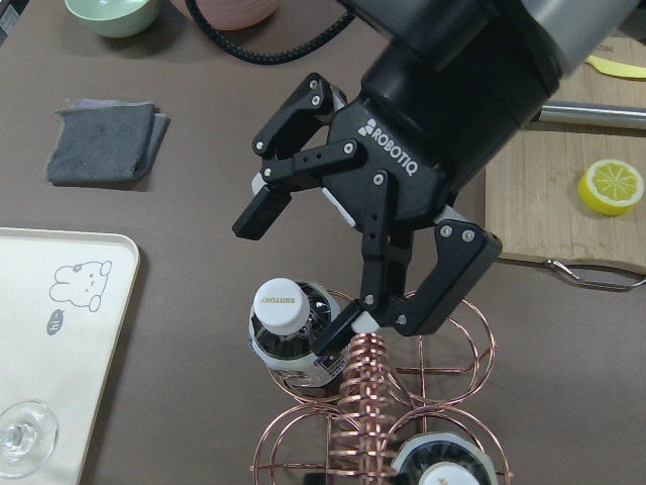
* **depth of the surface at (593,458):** 0.412 meters.
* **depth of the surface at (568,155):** 0.534 meters.
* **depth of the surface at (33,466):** 0.438 meters.
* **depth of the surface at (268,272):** 0.510 meters.
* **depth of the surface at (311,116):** 0.262 meters.
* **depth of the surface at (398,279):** 0.231 meters.
